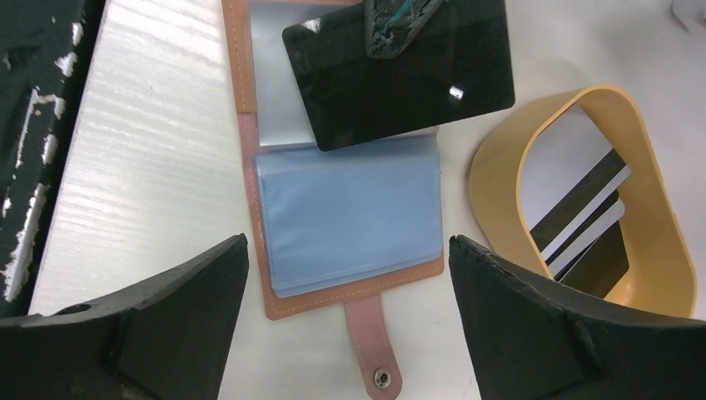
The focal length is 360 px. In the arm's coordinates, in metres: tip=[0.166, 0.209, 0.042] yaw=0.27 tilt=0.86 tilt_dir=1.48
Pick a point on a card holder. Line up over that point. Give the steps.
Card holder: pixel (350, 200)
Going straight down, the gripper lands at: (327, 231)
Error right in the image ≈ 0.012 m
Error up in the image ≈ 0.014 m
Image right, in the arm's axes = (cos(yaw), sin(yaw)) = (cos(0.27), sin(0.27)) = (0.964, 0.267)
Image up, in the arm's axes = (-sin(yaw), cos(yaw)) = (-0.267, 0.964)
Move = error right × image right + error up × image up = 0.012 × (0.964, 0.267) + 0.014 × (-0.267, 0.964) = (0.008, 0.017) m
Goal = tip + move = (0.166, 0.209) + (0.008, 0.017) = (0.174, 0.226) m
Length of the move = √(0.008² + 0.017²) = 0.019 m
Lined up to begin with (within 0.02 m)? 0.019 < 0.02, so yes
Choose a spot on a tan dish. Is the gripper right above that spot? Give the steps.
Tan dish: pixel (499, 176)
Going straight down, the gripper lands at: (327, 231)
Error right in the image ≈ 0.085 m
Error up in the image ≈ 0.025 m
Image right, in the arm's axes = (cos(yaw), sin(yaw)) = (cos(0.27), sin(0.27)) = (0.964, 0.267)
Image up, in the arm's axes = (-sin(yaw), cos(yaw)) = (-0.267, 0.964)
Move = error right × image right + error up × image up = 0.085 × (0.964, 0.267) + 0.025 × (-0.267, 0.964) = (0.075, 0.047) m
Goal = tip + move = (0.166, 0.209) + (0.075, 0.047) = (0.241, 0.256) m
Length of the move = √(0.075² + 0.047²) = 0.089 m
Lined up (within 0.02 m)? 0.089 ≥ 0.02, so no
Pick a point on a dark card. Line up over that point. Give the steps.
Dark card: pixel (400, 75)
Going straight down, the gripper lands at: (327, 231)
Error right in the image ≈ 0.021 m
Error up in the image ≈ 0.068 m
Image right, in the arm's axes = (cos(yaw), sin(yaw)) = (cos(0.27), sin(0.27)) = (0.964, 0.267)
Image up, in the arm's axes = (-sin(yaw), cos(yaw)) = (-0.267, 0.964)
Move = error right × image right + error up × image up = 0.021 × (0.964, 0.267) + 0.068 × (-0.267, 0.964) = (0.002, 0.071) m
Goal = tip + move = (0.166, 0.209) + (0.002, 0.071) = (0.168, 0.280) m
Length of the move = √(0.002² + 0.071²) = 0.071 m
Lined up to begin with (within 0.02 m)? 0.071 ≥ 0.02, so no
